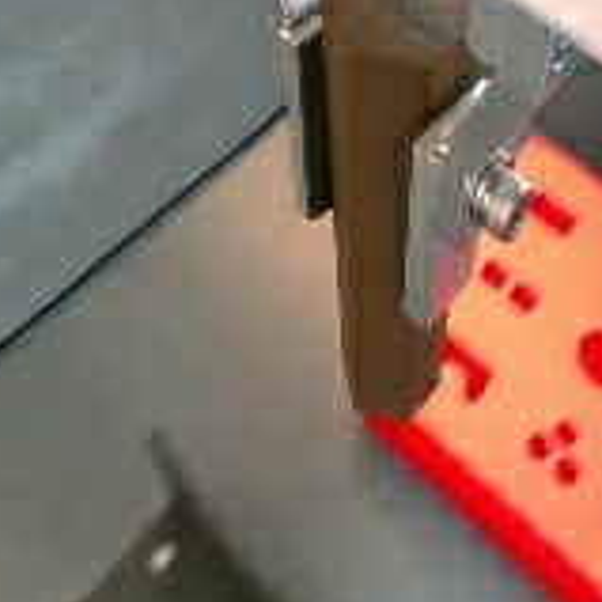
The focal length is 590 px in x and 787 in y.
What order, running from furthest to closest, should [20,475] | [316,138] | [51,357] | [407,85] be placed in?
[51,357] > [20,475] > [316,138] > [407,85]

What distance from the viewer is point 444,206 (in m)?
0.116

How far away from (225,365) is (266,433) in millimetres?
55

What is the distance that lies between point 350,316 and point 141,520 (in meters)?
0.291

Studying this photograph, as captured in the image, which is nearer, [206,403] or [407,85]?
[407,85]

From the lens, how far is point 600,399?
1.229ft

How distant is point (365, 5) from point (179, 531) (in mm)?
324

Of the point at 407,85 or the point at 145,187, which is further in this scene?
the point at 145,187

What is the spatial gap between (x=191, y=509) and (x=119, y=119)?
26.1cm

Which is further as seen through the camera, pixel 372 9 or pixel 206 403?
pixel 206 403

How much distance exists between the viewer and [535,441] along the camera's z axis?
36.6 cm

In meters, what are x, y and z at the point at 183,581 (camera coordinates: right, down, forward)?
(-0.074, 0.134, 0.375)

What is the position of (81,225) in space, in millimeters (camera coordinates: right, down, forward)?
(-175, -45, 492)

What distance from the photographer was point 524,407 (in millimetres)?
375

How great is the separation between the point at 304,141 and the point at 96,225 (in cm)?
39.2

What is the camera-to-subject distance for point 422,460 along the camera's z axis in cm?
39.6

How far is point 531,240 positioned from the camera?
436mm

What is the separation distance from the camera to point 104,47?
0.504m

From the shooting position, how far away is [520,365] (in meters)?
0.388

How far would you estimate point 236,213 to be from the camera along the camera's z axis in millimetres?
524

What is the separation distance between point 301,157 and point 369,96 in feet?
0.095

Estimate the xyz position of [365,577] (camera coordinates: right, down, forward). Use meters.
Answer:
(0.042, 0.136, 0.378)

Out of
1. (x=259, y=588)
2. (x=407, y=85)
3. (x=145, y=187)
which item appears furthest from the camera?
(x=145, y=187)
